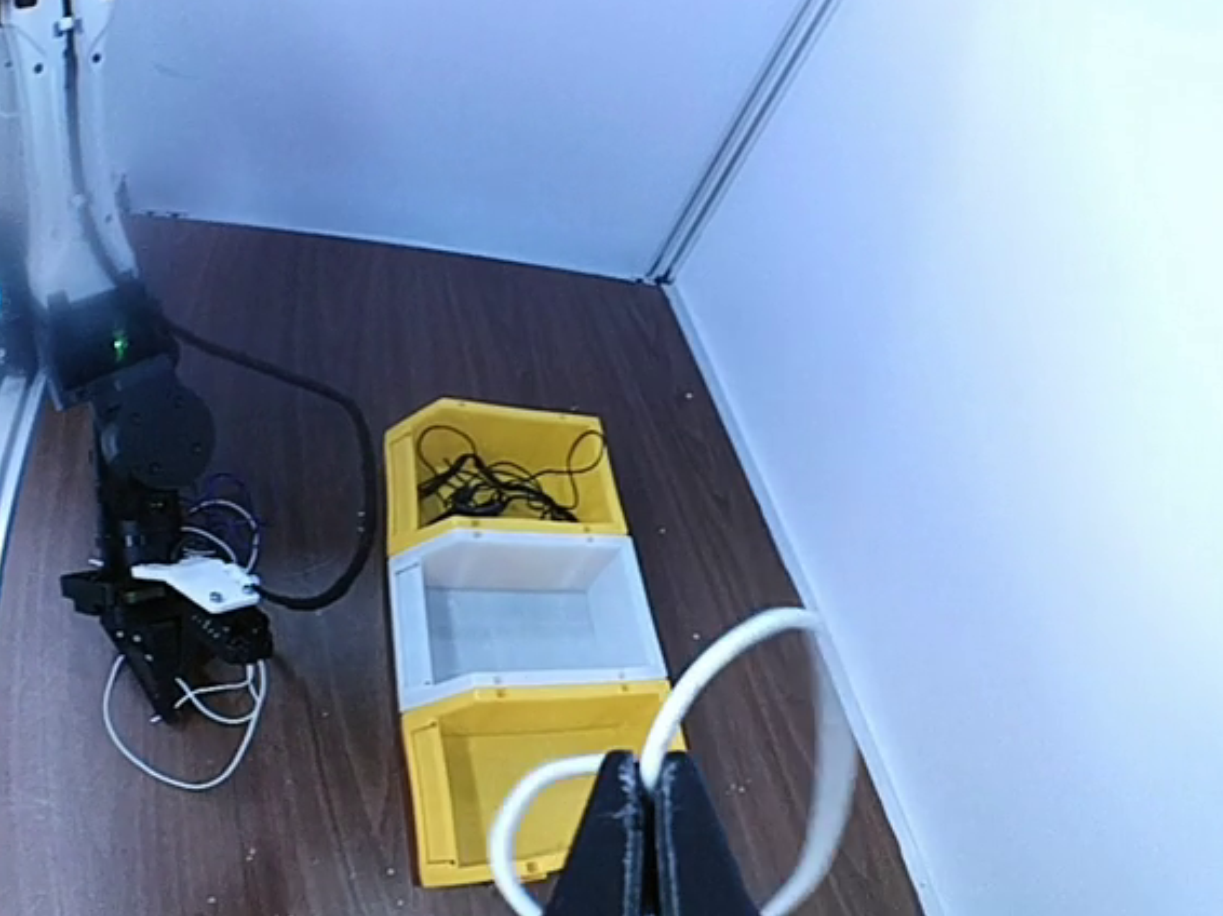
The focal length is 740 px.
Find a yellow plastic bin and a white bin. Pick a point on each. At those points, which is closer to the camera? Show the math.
Yellow plastic bin: pixel (534, 441), depth: about 62.5 cm
White bin: pixel (498, 610), depth: about 55.7 cm
Comparison: 55.7 < 62.5
Closer to the camera: white bin
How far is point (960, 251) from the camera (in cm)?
60.6
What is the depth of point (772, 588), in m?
0.70
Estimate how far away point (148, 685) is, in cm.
37.0
